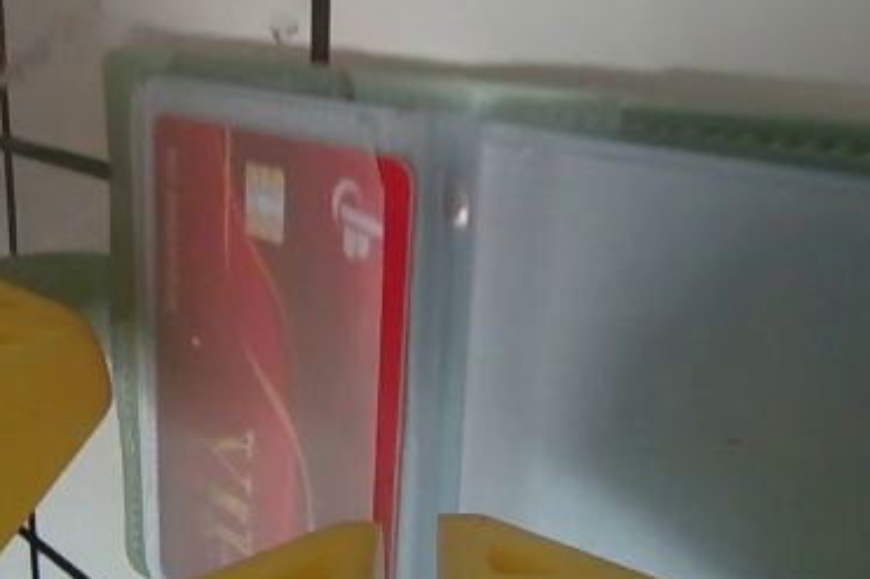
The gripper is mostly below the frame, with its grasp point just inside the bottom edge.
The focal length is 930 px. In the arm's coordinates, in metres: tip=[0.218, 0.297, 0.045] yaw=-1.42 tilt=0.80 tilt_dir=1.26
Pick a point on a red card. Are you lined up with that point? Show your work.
Red card: at (284, 235)
Spot straight below the gripper: (558, 481)
Offset right in the image ~ -0.044 m
Offset up in the image ~ 0.027 m
Image right, in the arm's axes = (cos(yaw), sin(yaw)) = (cos(-1.42), sin(-1.42)) = (0.150, -0.989)
Image up, in the arm's axes = (-sin(yaw), cos(yaw)) = (0.989, 0.150)
Move = offset right * image right + offset up * image up = -0.044 * (0.150, -0.989) + 0.027 * (0.989, 0.150) = (0.020, 0.048) m
New position = tip + move = (0.218, 0.297) + (0.020, 0.048) = (0.238, 0.345) m
Length of the move = sqrt(0.020**2 + 0.048**2) = 0.052 m
Lined up (within 0.02 m)? 0.052 >= 0.02, so no
